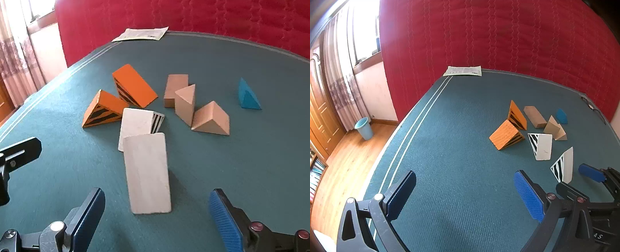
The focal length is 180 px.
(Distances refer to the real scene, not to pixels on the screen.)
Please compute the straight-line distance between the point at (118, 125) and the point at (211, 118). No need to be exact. 0.10 meters
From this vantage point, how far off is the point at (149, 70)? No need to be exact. 0.29 meters
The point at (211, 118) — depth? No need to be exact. 0.16 meters
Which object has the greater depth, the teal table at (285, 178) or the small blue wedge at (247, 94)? The small blue wedge
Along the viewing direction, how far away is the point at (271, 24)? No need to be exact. 0.35 meters
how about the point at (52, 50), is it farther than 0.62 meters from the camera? Yep
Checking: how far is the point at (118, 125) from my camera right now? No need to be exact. 0.19 meters
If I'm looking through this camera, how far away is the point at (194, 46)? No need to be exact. 0.36 meters
